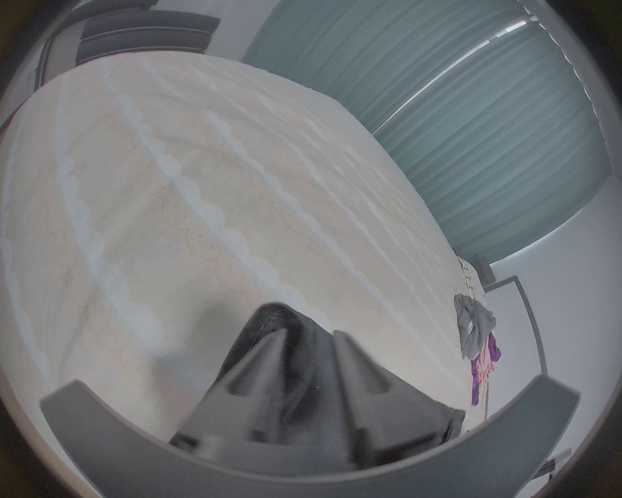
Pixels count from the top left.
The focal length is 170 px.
Q1. Is pixel (x=444, y=267) or pixel (x=389, y=310) the nearer one?
a: pixel (x=444, y=267) b: pixel (x=389, y=310)
A1. b: pixel (x=389, y=310)

Q2. From the camera, how far is pixel (x=345, y=298)?
a: 157 millimeters b: 110 millimeters c: 78 millimeters
A2. a: 157 millimeters

Q3. is the camera less than 300 millimeters away from pixel (x=243, y=203)
a: No b: Yes
A3. b: Yes

Q4. Pixel (x=413, y=179) — depth?
a: 1232 millimeters b: 1850 millimeters c: 2777 millimeters d: 4170 millimeters
A4. a: 1232 millimeters

